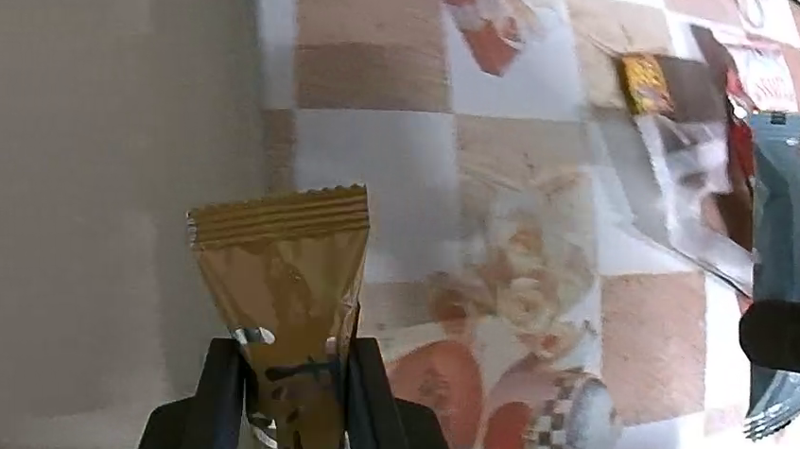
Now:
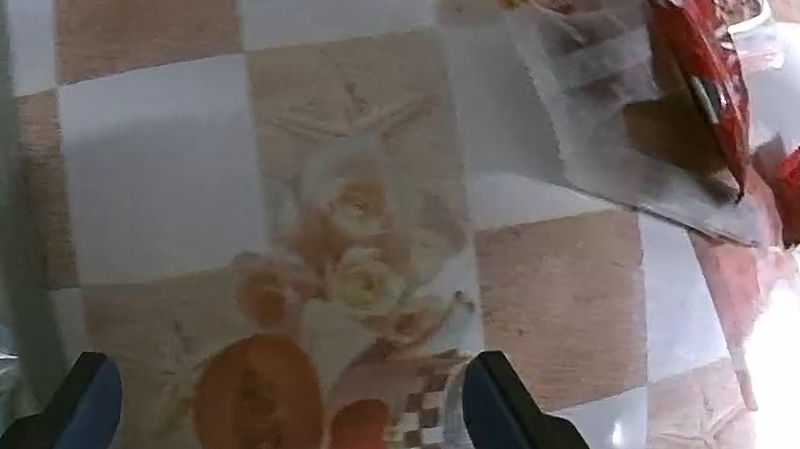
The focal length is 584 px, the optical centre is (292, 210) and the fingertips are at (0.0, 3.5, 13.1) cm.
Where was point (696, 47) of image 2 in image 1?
[755, 156]
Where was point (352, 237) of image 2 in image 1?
[519, 269]
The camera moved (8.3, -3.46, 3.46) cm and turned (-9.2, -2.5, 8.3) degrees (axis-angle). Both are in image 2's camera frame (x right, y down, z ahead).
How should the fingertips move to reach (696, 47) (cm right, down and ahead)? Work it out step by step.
In image 1: (755, 156)
Lens distortion: too large to triangulate
Estimated depth: about 15.2 cm
Right of the camera: about 13.2 cm
Down from the camera: about -5.3 cm
Offset = (right, down, depth) - fingertips = (13.2, -5.3, 15.2) - (0.0, 3.5, 13.1) = (13.2, -8.8, 2.1) cm
Between the fingers? no
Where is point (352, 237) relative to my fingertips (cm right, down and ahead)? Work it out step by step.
In image 1: (519, 269)
Lens distortion: too large to triangulate
Estimated depth: about 18.5 cm
Right of the camera = (x - centre x) * depth / focal length = (352 - 292) * 18.5 / 584 = 1.9 cm
Down from the camera = (y - centre y) * depth / focal length = (237 - 210) * 18.5 / 584 = 0.9 cm
Offset = (right, down, depth) - fingertips = (1.9, 0.9, 18.5) - (0.0, 3.5, 13.1) = (1.9, -2.6, 5.4) cm
Between the fingers? no
